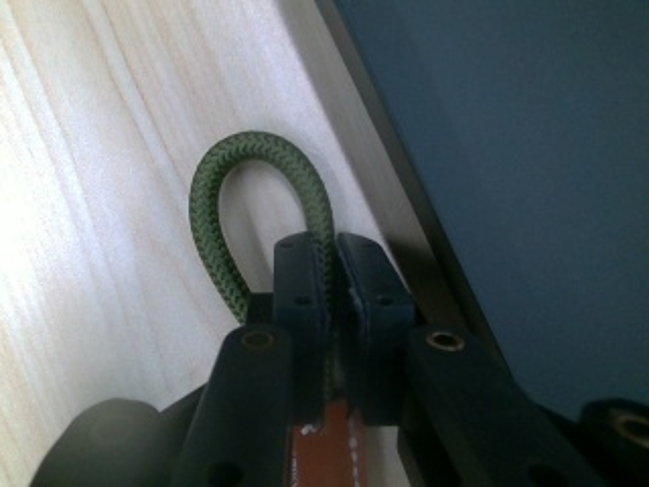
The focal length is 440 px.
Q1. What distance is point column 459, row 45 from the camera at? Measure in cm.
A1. 10.8 centimetres.

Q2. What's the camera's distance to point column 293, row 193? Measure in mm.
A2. 109 millimetres.

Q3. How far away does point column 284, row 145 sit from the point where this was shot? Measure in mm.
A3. 86 millimetres.

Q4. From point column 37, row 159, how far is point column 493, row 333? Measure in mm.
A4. 126 millimetres.

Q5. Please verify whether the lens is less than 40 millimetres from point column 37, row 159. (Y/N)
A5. N.

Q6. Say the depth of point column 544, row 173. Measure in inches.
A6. 4.3 inches.

